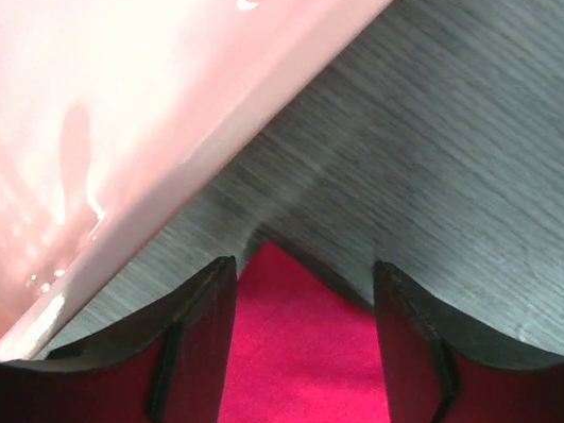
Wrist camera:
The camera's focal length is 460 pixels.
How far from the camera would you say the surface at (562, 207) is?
5.1 inches
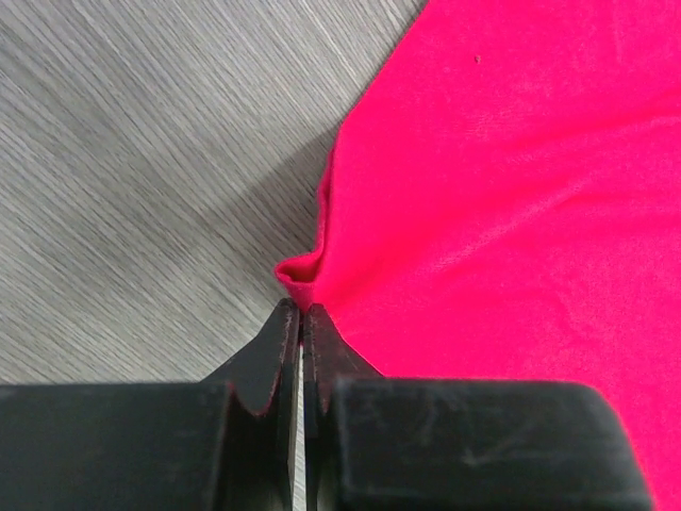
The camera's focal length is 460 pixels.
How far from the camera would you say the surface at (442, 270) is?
9.6 inches
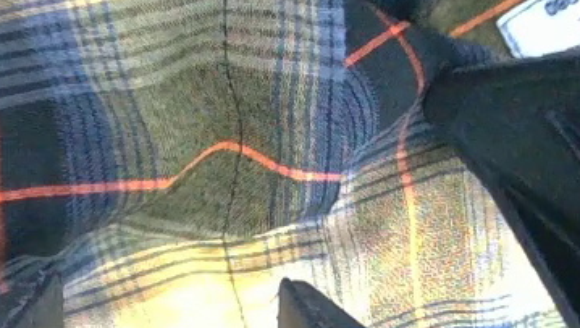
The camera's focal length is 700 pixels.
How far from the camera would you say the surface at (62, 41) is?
5.2 inches
